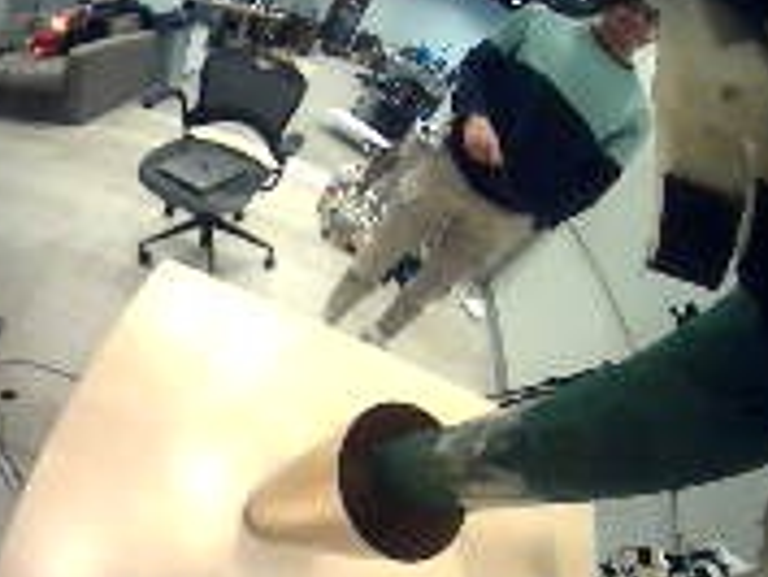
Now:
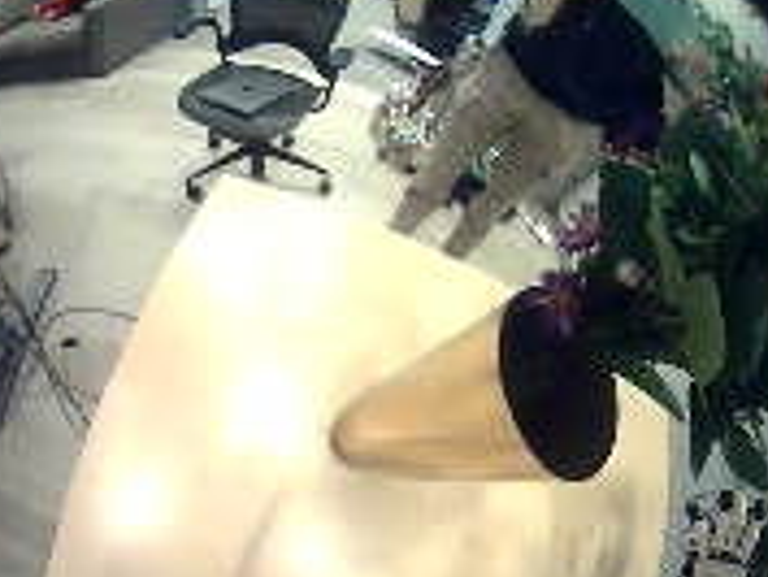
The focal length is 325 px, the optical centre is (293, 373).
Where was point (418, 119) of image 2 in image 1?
[363, 201]
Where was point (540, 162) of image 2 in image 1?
[472, 253]
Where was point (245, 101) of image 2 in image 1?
[199, 178]
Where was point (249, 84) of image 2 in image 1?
[206, 161]
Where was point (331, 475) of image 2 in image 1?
[245, 548]
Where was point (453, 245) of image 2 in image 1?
[386, 322]
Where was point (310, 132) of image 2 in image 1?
[259, 207]
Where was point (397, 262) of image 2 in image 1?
[319, 349]
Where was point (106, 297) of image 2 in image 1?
[48, 353]
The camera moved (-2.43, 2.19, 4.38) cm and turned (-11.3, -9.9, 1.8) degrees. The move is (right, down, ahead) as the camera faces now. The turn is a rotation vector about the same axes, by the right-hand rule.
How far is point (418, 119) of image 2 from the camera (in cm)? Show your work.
Match in image 1: (363, 201)
Lens distortion: too large to triangulate
Depth by eye ~ 161.7 cm
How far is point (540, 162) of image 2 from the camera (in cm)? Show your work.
Match in image 1: (472, 253)
Lens distortion: too large to triangulate
Depth by eye ~ 78.7 cm
